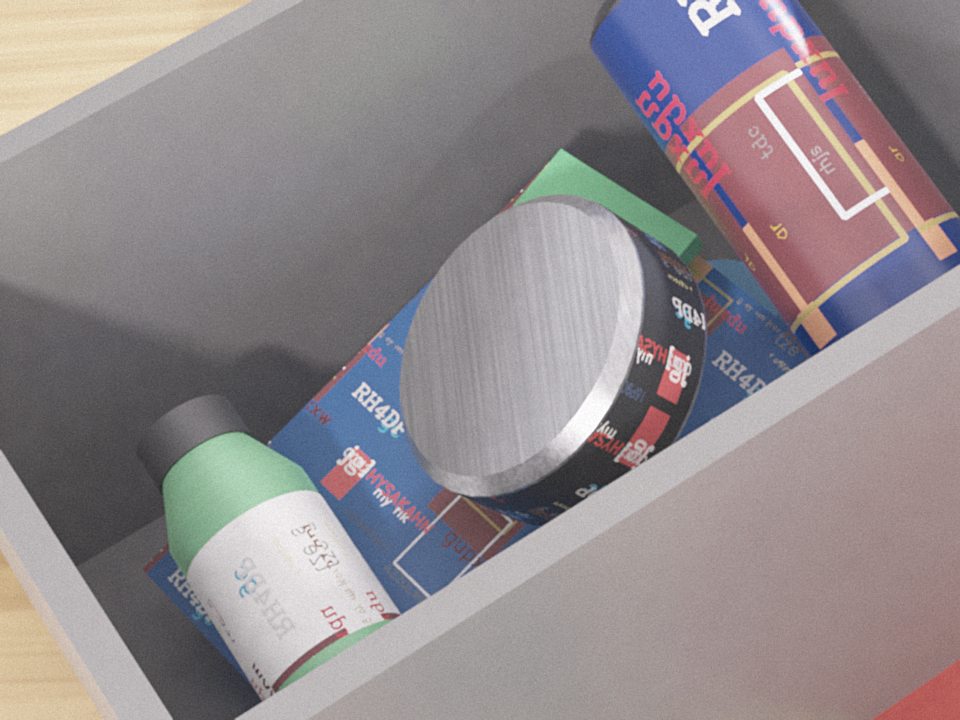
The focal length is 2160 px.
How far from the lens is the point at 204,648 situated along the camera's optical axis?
25.99 inches

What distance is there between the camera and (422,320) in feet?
1.939

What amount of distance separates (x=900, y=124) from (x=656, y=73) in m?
0.113

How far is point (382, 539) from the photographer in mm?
613

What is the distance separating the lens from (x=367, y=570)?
57.8 cm

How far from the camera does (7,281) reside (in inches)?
23.23

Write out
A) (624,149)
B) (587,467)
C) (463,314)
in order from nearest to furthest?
1. (587,467)
2. (463,314)
3. (624,149)

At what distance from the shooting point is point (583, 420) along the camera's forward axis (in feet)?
1.762

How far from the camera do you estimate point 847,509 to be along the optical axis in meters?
0.525

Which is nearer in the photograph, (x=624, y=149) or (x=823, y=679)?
(x=823, y=679)

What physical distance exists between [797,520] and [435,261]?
0.207 m

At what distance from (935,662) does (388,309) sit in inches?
7.99

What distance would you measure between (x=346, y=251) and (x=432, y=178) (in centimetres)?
3.5

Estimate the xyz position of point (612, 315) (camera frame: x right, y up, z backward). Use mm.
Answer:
(33, 11, -541)

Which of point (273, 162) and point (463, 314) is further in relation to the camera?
point (273, 162)

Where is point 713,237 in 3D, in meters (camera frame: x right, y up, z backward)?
(0.079, 0.042, -0.732)

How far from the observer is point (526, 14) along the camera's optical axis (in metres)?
0.637
